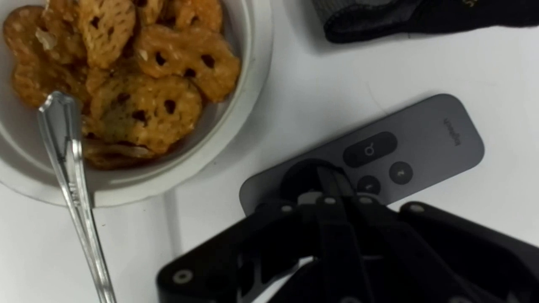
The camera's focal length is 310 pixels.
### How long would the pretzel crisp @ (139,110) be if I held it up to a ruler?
2.3 inches

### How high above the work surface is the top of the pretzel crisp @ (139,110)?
1.2 inches

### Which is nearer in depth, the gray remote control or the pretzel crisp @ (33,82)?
The pretzel crisp

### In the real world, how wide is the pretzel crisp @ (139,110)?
1.5 inches

